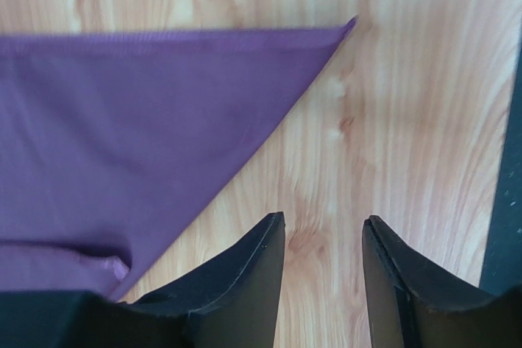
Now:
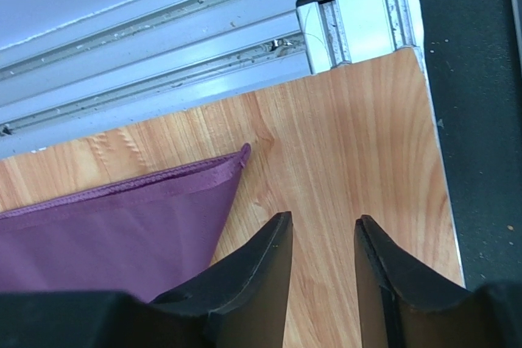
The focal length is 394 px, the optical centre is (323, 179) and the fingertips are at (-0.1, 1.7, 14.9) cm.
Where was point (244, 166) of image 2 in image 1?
[339, 41]
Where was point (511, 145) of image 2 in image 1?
out of view
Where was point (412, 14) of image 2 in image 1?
out of view
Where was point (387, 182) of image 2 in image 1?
[461, 84]
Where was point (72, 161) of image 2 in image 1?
[168, 0]
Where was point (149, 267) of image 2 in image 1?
[216, 117]
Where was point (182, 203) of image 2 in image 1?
[272, 60]
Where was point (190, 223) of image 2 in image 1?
[273, 82]
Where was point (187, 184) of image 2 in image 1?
[284, 43]
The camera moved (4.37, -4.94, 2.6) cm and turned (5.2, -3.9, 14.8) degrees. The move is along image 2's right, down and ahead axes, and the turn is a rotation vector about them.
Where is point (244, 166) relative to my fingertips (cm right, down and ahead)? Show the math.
Same point in image 1: (339, 41)
Lens distortion: small
Corrected for the turn = (339, 41) rotated by (-5.2, 3.9, -14.8) degrees = (334, 76)
Parallax in x = 334 - 244 = 90 px
Pixels from centre = 334 - 323 = 11 px
Depth = (focal length × move right - pixels from centre × move ahead) / parallax = (394 × 4.37 - 11 × 2.6) / 90 = (1721.78 - 28.6) / 90 = 1693.18 / 90 = 18.8 cm
Right of the camera = (x - centre x) × depth / focal length = (244 - 323) × 18.8 / 394 = -3.8 cm
Down from the camera = (y - centre y) × depth / focal length = (166 - 179) × 18.8 / 394 = -0.6 cm
From the fingertips = (right, down, depth) - fingertips = (-3.8, -0.6, 18.8) - (-0.1, 1.7, 14.9) = (-3.7, -2.3, 3.9) cm
Between the fingers? no
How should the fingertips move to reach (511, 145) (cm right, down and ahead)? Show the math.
Same point in image 1: out of view, so can't triangulate
Estimated depth ≈ 16.9 cm
Right of the camera = (x - centre x) × depth / focal length = (511 - 323) × 16.9 / 394 = 8.1 cm
Down from the camera = (y - centre y) × depth / focal length = (145 - 179) × 16.9 / 394 = -1.5 cm
From the fingertips = (right, down, depth) - fingertips = (8.1, -1.5, 16.9) - (-0.1, 1.7, 14.9) = (8.2, -3.2, 2.0) cm
Between the fingers? no
